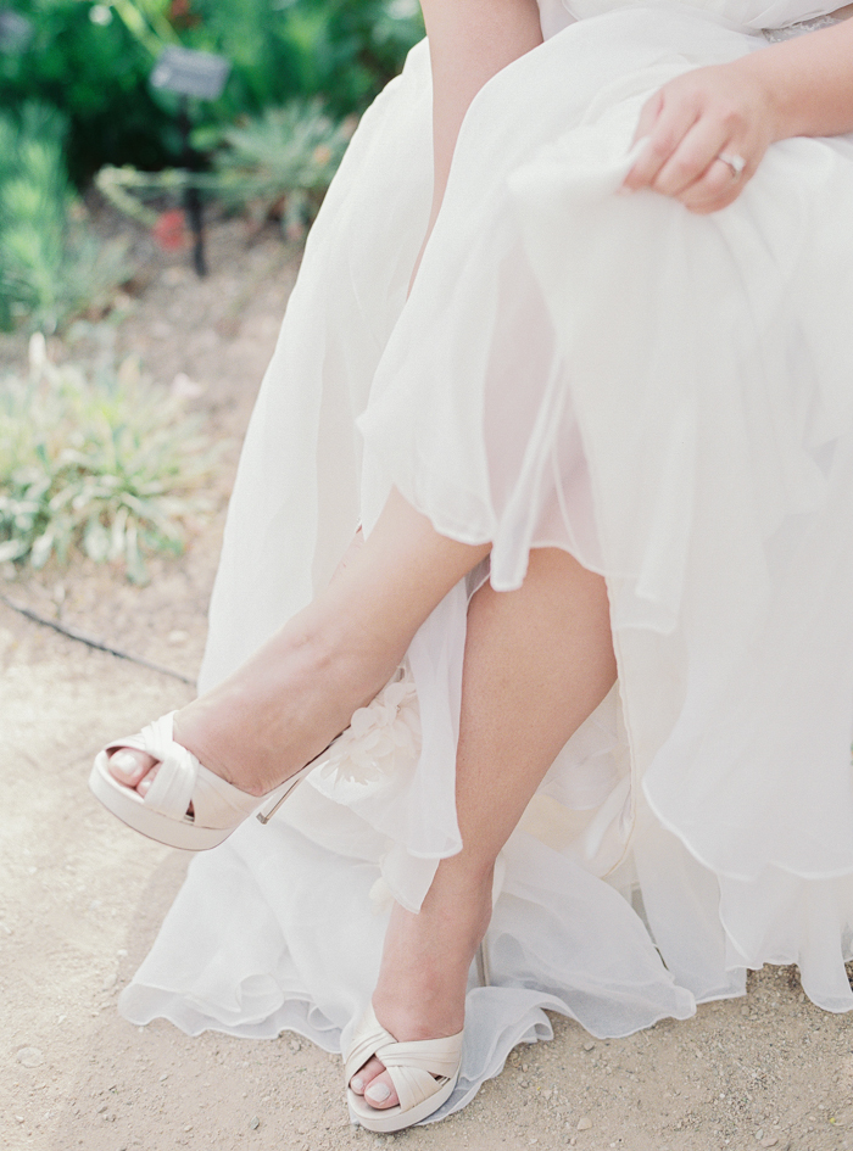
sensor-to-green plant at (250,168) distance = 2.245 meters
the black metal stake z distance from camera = 2.137 meters
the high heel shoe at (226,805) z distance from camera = 1.078 meters
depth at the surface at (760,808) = 1.033 meters
